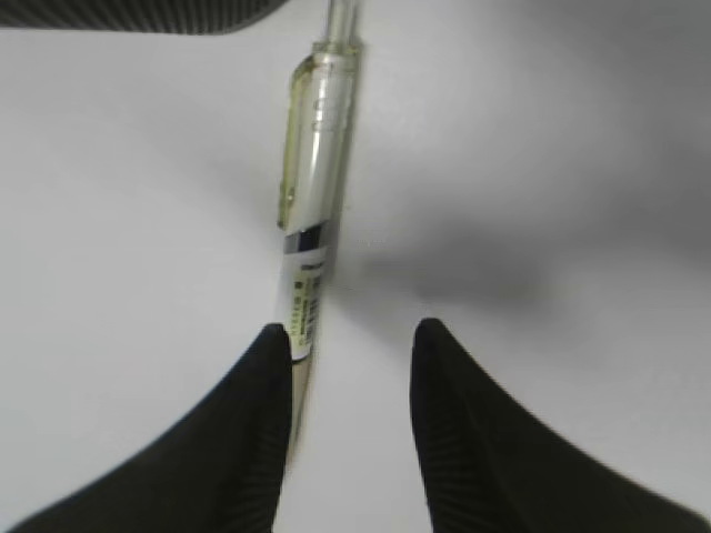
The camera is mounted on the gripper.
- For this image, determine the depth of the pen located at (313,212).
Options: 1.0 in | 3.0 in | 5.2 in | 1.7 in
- 5.2 in
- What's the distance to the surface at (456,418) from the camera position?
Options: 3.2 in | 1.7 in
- 3.2 in
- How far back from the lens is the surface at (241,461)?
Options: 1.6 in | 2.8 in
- 2.8 in
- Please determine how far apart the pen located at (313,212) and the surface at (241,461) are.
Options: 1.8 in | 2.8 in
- 2.8 in
